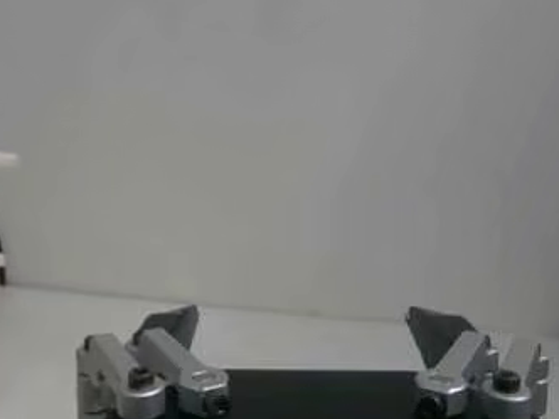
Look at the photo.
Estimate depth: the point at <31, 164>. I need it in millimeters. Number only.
615
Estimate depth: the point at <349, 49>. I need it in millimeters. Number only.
533
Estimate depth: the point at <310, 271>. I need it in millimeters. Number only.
584
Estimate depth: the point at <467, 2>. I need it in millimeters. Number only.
505
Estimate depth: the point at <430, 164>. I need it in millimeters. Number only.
541
